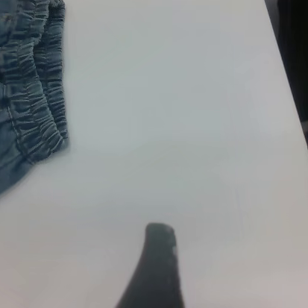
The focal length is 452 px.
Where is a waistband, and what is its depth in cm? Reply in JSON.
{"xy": [38, 84], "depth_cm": 50.1}
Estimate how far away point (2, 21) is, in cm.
55.9
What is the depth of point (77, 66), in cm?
52.2
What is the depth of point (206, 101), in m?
0.489
